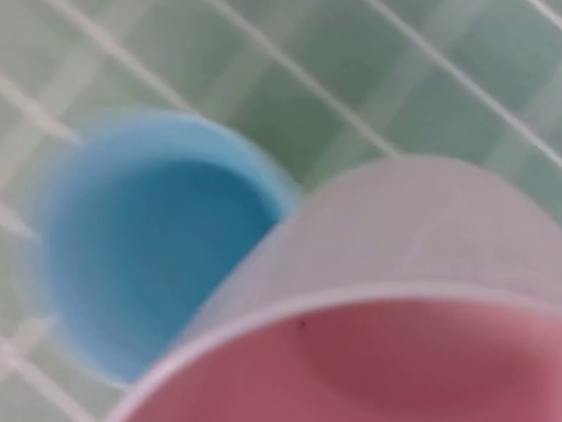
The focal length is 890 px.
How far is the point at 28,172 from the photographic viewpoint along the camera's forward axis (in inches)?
14.47

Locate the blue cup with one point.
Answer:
[150, 237]

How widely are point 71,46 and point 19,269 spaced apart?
94 mm

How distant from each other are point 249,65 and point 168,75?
0.033 meters

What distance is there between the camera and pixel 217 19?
1.186ft

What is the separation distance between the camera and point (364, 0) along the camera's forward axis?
1.185ft

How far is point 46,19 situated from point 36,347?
134 mm

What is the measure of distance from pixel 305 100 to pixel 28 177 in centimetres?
11.7

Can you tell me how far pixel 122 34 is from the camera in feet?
1.196

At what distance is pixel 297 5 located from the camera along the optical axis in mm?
361

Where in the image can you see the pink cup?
(415, 412)

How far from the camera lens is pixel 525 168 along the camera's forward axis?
14.00 inches

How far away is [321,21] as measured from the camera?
361 millimetres

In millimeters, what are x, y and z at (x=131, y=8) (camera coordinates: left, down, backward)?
(60, -82, -363)

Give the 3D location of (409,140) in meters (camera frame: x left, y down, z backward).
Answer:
(-0.052, -0.029, -0.358)

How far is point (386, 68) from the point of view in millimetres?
361
